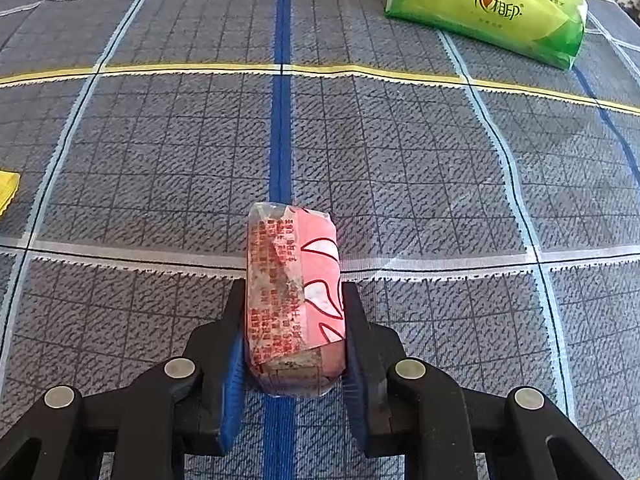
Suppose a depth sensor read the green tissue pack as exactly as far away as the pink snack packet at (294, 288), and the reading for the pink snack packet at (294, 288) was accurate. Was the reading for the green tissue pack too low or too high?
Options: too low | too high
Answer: too low
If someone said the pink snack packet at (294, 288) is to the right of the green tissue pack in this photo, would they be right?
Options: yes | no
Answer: no
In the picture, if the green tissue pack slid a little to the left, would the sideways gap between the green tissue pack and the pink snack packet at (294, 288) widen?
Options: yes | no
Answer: no
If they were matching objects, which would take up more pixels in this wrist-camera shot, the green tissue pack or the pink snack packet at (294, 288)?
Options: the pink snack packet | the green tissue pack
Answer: the pink snack packet
